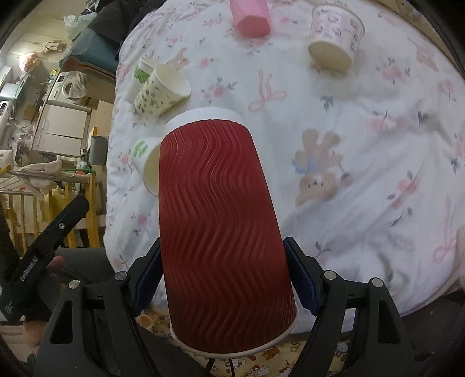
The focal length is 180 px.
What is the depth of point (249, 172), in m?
0.091
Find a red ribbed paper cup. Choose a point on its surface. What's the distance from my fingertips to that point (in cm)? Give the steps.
Where the fingertips would meet: pixel (226, 242), depth ≈ 12.9 cm
Red ribbed paper cup: pixel (218, 226), depth ≈ 7.7 cm
Ahead = object depth - fingertip depth = 7.7 - 12.9 = -5.2 cm
Right of the fingertips ≈ -0.4 cm
Down from the fingertips ≈ -2.2 cm
Total distance = √(ahead² + right² + down²) = √((-5.2)² + (-0.4)² + (-2.2)²) = 5.7 cm
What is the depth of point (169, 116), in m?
0.259
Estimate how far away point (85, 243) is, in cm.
141.1
